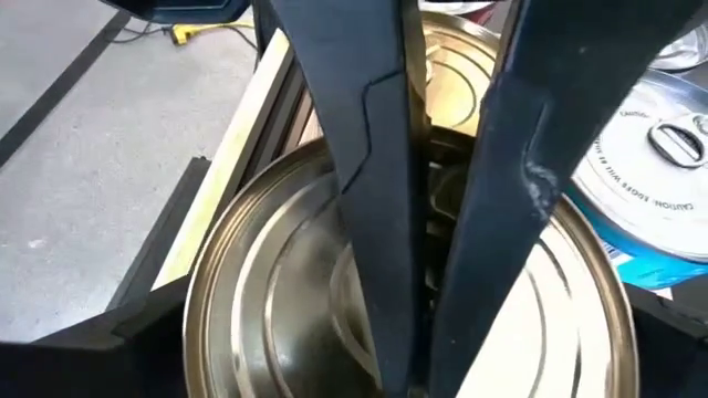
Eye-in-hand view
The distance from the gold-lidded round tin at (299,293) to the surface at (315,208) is 2 centimeters.
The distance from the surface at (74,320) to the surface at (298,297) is 113 centimeters.
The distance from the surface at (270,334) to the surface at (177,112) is 137 centimeters.
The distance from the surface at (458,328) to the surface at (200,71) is 152 centimeters.
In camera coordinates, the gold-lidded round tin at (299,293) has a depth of 7 centimeters.
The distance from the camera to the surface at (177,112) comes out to 125 centimeters.
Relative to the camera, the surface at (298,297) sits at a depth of 7 centimeters.
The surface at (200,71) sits 135 centimeters from the camera.
